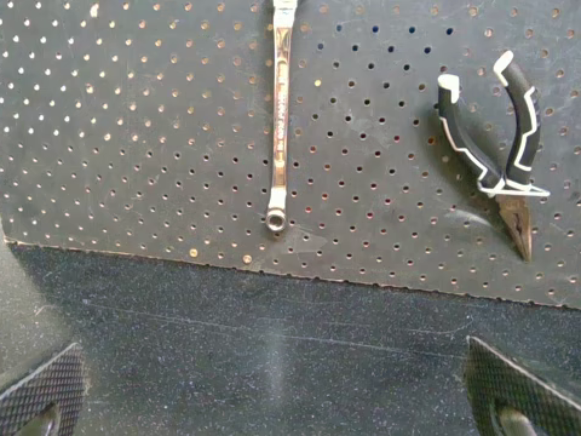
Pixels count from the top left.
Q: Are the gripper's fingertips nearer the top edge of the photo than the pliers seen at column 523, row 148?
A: No.
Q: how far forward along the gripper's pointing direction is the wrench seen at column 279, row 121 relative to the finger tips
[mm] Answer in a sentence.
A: The approach-axis offset between the TCP and the wrench seen at column 279, row 121 is 244mm.
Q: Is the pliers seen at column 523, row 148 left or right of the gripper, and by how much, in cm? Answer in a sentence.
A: The lateral offset of the pliers seen at column 523, row 148 from the gripper fingertips is 16.6cm to the right.
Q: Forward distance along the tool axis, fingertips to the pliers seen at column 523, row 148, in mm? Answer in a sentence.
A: Projected onto the approach axis, the distance from the fingertips to the pliers seen at column 523, row 148 comes to 204mm.
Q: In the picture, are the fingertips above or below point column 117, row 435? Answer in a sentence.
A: The fingertips appear above point column 117, row 435 in the picture.
